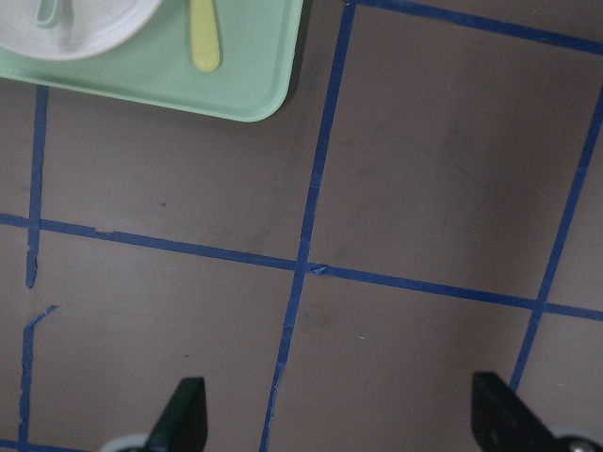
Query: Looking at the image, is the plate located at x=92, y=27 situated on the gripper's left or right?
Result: It's left for the plate located at x=92, y=27.
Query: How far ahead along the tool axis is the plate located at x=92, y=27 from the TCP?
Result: 0.208 metres.
